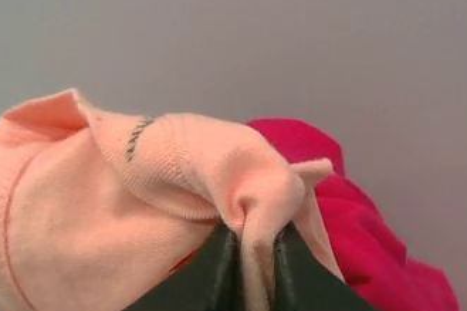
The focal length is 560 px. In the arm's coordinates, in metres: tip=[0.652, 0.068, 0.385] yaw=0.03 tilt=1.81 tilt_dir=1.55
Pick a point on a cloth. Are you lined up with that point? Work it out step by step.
Cloth: at (91, 209)
Going straight down, the gripper lands at: (255, 228)
Gap right in the image ≈ -0.042 m
Gap up in the image ≈ 0.002 m
Image right, in the arm's axes = (cos(yaw), sin(yaw)) = (cos(0.03), sin(0.03)) = (1.000, 0.030)
Image up, in the arm's axes = (-sin(yaw), cos(yaw)) = (-0.030, 1.000)
Move = gap right * image right + gap up * image up = -0.042 * (1.000, 0.030) + 0.002 * (-0.030, 1.000) = (-0.042, 0.001) m
New position = tip + move = (0.652, 0.068) + (-0.042, 0.001) = (0.610, 0.069) m
Distance to move = sqrt((-0.042)^2 + 0.001^2) = 0.042 m
Lined up (within 0.02 m)? 0.042 >= 0.02, so no
